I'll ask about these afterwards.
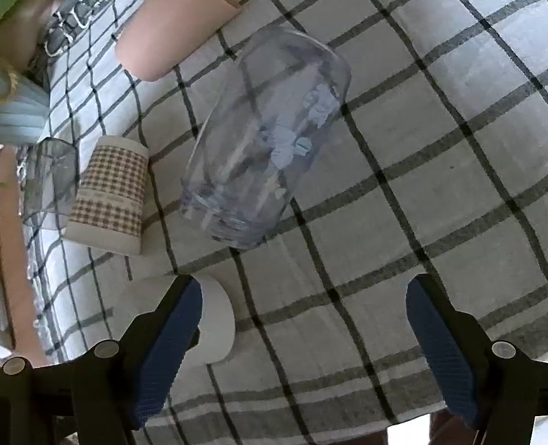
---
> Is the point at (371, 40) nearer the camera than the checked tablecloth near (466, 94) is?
No
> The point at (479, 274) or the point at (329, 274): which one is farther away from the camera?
The more distant is the point at (329, 274).
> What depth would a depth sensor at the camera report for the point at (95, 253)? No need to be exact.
About 34 cm from the camera.
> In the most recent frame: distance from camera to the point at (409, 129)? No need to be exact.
Maybe 20 cm.
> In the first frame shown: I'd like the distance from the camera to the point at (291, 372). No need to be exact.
About 22 cm.
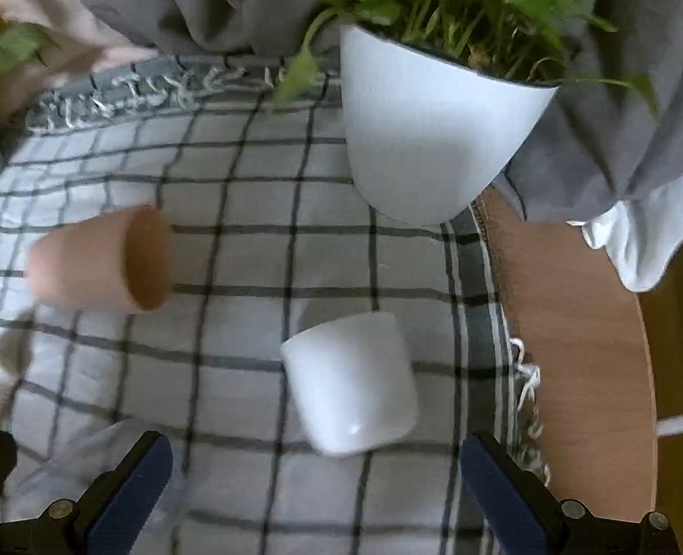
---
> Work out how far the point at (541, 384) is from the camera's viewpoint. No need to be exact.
Looks like 24 cm.
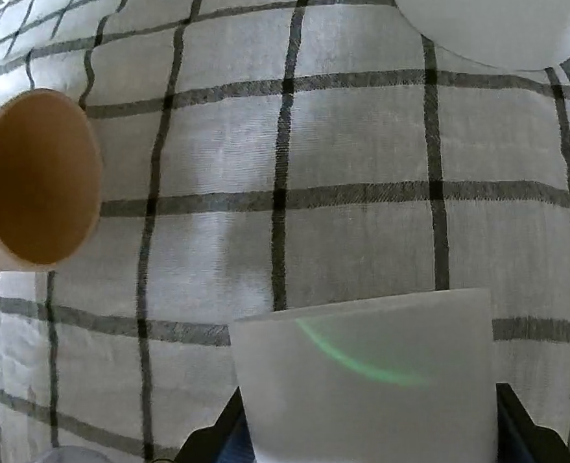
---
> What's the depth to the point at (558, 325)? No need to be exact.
Its depth is about 12 cm.
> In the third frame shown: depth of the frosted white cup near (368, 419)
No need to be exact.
That's 7 cm.
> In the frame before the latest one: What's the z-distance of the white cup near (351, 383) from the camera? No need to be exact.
Depth: 17 cm.
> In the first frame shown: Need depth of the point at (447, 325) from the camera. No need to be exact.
8 cm.
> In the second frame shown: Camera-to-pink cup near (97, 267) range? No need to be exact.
It's about 18 cm away.
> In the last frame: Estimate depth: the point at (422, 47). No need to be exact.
Maybe 16 cm.
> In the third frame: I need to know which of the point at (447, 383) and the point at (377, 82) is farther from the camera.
The point at (377, 82) lies farther out.
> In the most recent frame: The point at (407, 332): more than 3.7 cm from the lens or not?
Yes
